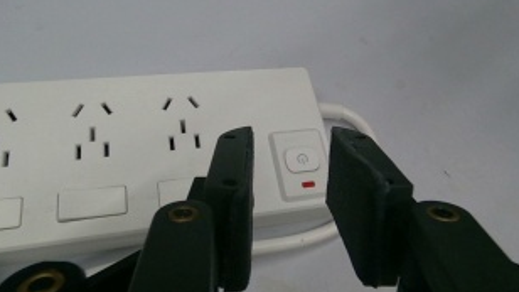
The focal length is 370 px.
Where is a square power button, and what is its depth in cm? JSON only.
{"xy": [297, 146], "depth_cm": 18.8}
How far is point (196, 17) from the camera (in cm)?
24.5
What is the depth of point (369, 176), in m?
0.09
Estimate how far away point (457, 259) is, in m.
0.06
